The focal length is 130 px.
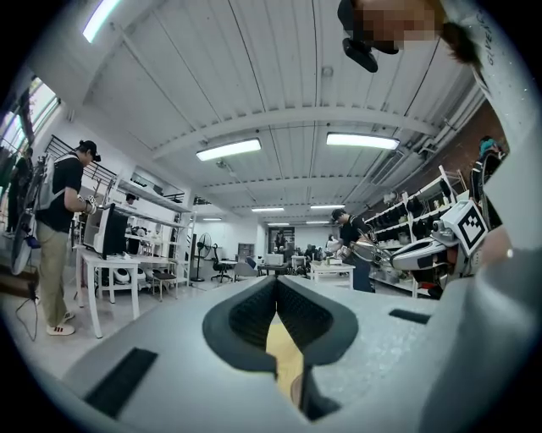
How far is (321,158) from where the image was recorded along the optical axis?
2528 mm

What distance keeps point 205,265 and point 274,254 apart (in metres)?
2.842

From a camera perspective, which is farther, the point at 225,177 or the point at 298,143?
the point at 225,177

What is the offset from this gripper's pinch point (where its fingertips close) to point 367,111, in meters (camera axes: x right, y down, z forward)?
(1.354, -1.553, 1.178)

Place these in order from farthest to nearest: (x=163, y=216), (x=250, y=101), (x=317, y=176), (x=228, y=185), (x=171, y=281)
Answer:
(x=163, y=216) > (x=228, y=185) > (x=317, y=176) > (x=171, y=281) > (x=250, y=101)

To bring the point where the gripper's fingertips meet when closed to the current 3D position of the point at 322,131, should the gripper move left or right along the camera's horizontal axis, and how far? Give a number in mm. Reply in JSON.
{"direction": "right", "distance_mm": 808}

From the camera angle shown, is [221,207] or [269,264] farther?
[221,207]

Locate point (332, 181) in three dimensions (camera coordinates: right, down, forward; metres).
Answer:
(1.580, -0.895, 3.215)

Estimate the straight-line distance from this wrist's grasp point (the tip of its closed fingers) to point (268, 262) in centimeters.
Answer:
300.1

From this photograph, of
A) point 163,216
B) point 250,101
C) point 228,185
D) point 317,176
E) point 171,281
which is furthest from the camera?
point 163,216

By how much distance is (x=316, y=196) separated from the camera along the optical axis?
4.298 metres

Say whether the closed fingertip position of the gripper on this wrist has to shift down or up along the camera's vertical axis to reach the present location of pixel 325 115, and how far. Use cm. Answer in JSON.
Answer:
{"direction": "up", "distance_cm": 140.9}

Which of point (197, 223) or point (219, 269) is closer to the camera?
point (219, 269)

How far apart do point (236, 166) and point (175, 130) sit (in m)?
1.504

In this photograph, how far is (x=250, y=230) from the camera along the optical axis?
15.250ft

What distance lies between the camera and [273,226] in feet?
15.345

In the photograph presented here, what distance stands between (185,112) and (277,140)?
63.45 inches

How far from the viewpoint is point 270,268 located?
2.592m

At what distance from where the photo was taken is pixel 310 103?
1411mm

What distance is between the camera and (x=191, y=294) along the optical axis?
2082mm

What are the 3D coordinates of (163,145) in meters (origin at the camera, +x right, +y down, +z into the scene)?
(-2.313, -1.457, 1.978)

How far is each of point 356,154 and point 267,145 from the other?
1847mm

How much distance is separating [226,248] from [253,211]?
1.774 m

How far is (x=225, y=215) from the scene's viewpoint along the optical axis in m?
4.835

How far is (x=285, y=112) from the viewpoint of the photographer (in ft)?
4.964

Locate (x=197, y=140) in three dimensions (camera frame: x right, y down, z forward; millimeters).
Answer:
(-1280, -1246, 1795)

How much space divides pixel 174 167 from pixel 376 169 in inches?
202.73
